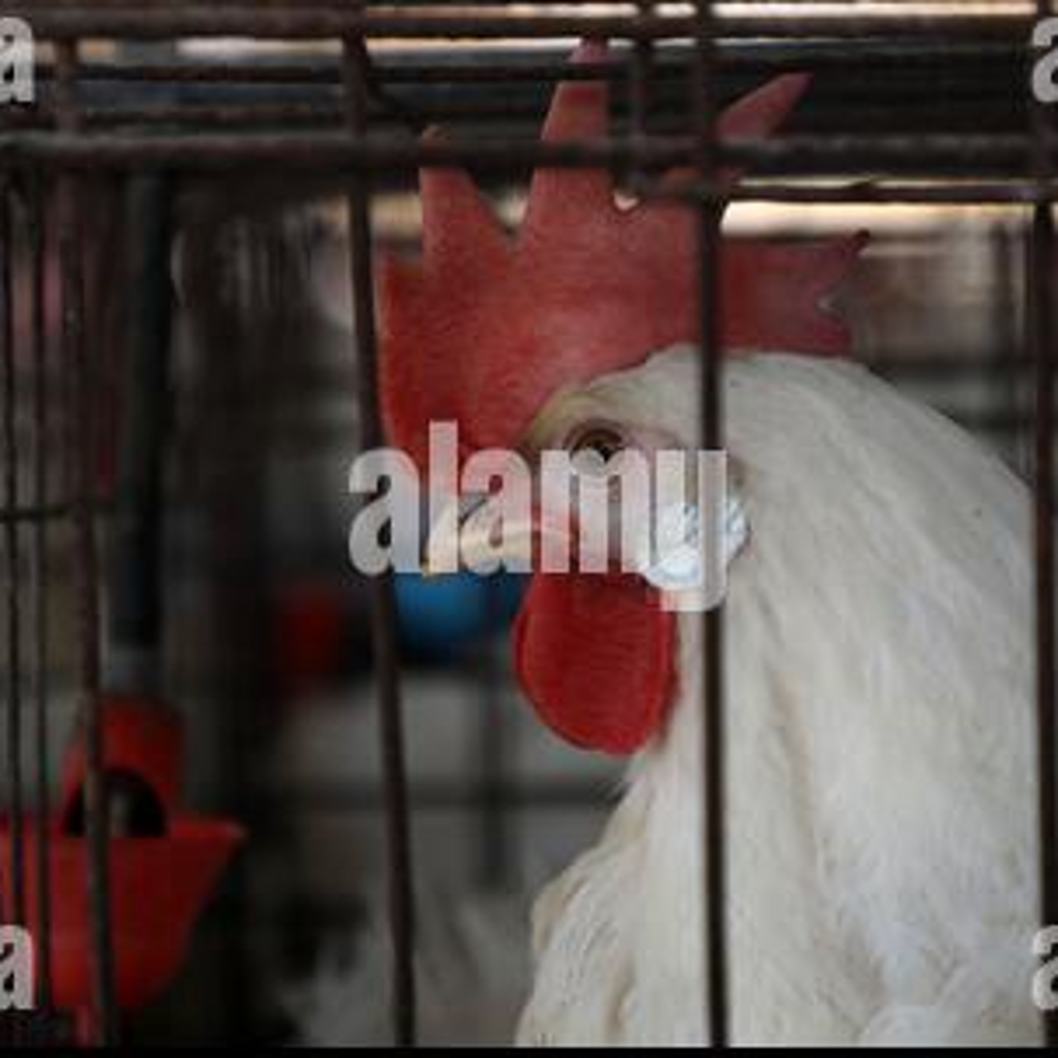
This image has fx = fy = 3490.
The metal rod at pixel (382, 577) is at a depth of 63 centimeters.
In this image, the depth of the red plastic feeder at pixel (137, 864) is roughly 98 centimeters.
